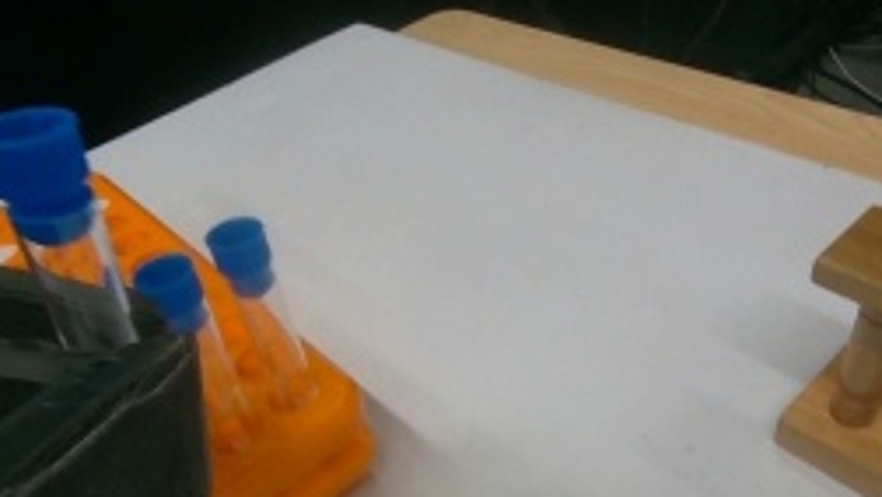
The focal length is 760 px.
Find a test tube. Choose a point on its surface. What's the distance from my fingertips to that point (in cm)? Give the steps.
Where the fingertips would meet: at (552, 365), depth ≈ 11.2 cm
Test tube: at (22, 138), depth ≈ 12.4 cm
Ahead = object depth - fingertip depth = 12.4 - 11.2 = 1.2 cm
Right of the fingertips ≈ -8.6 cm
Down from the fingertips ≈ -3.6 cm
Straight-line distance = sqrt(ahead^2 + right^2 + down^2) = sqrt(1.2^2 + (-8.6)^2 + (-3.6)^2) = 9.4 cm
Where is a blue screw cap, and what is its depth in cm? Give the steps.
Pixel: (166, 278)
Edges: (153, 261), (204, 323)
Apparent size = sqrt((204 - 153)^2 + (323 - 261)^2) = 80 px
Real size ≈ 2.1 cm
Distance from the camera = focal length * real size / apparent size = 760 * 2.1 / 80 = 19.9 cm
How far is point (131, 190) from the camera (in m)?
0.467
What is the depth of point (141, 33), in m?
1.029
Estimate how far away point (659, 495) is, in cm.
26.4
